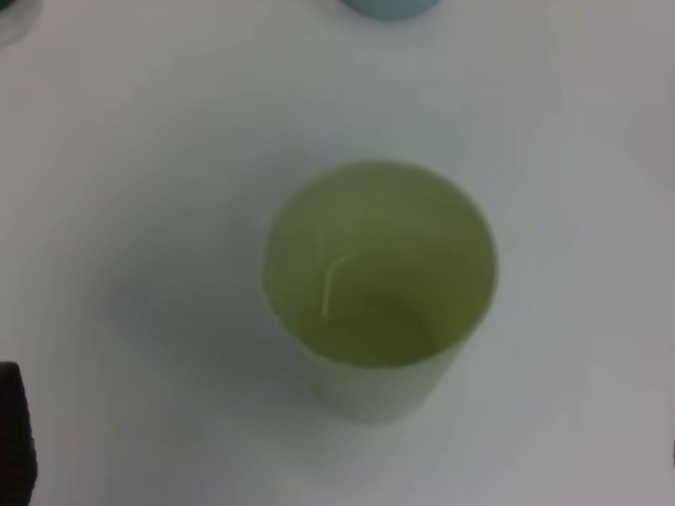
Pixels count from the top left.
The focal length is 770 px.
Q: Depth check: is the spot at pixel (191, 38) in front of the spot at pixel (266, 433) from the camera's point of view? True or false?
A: False.
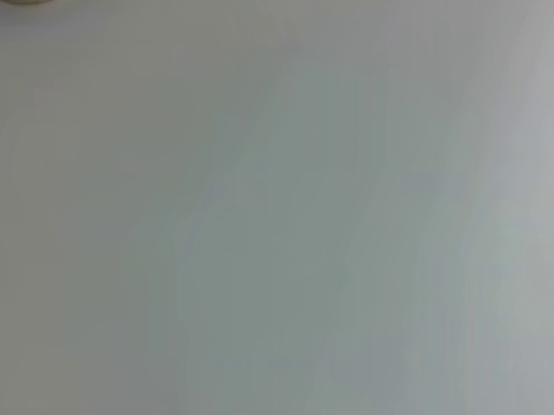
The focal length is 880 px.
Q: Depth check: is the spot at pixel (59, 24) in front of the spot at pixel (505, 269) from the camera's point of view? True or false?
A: False.
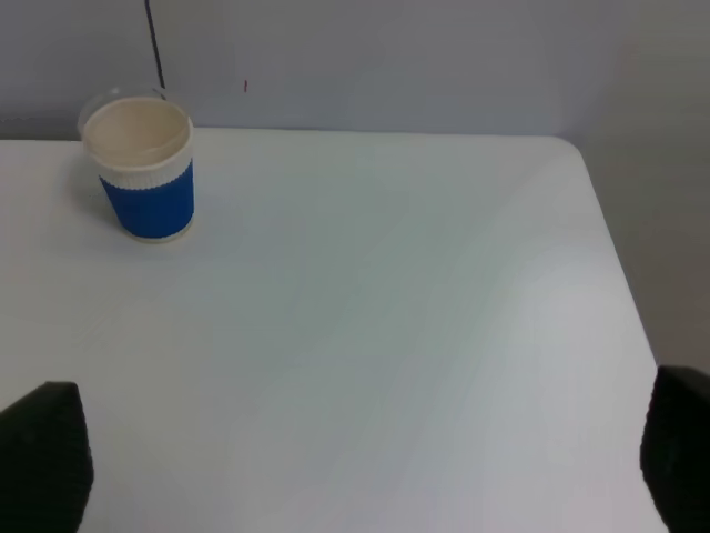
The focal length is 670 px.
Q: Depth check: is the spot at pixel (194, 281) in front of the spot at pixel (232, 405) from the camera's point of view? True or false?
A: False.
